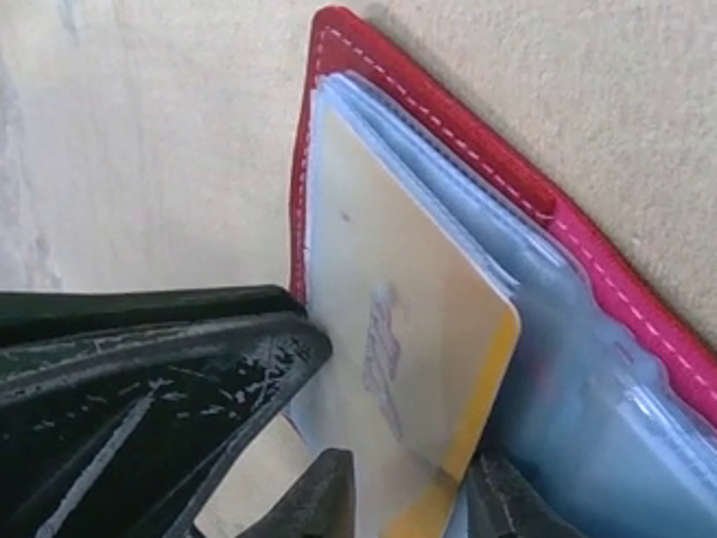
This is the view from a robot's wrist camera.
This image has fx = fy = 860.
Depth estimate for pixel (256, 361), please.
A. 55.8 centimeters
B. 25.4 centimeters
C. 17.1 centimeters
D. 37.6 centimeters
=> C.
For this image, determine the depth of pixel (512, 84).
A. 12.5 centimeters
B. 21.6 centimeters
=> A.
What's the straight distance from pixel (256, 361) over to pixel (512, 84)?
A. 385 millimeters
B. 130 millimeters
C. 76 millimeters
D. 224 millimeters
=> C.
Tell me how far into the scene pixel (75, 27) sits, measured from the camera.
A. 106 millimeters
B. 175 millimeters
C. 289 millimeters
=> C.
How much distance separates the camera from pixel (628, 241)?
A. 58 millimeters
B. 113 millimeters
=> B.
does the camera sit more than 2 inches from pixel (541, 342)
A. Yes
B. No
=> A.
